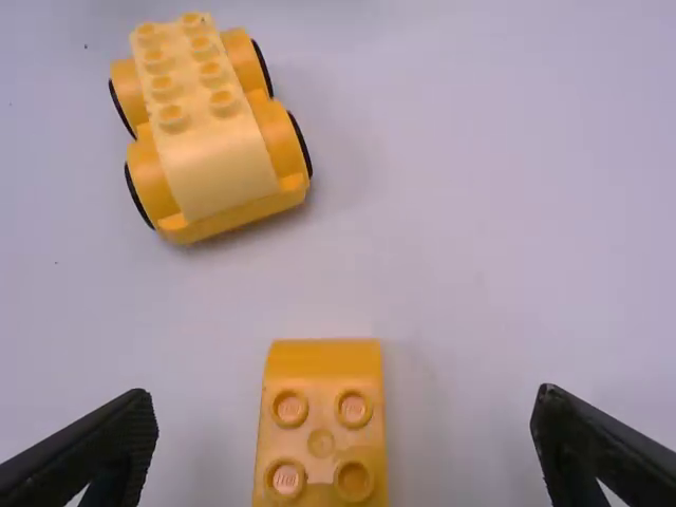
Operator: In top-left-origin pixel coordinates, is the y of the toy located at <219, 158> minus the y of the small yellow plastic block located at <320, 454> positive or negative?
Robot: negative
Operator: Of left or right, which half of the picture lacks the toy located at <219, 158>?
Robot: right
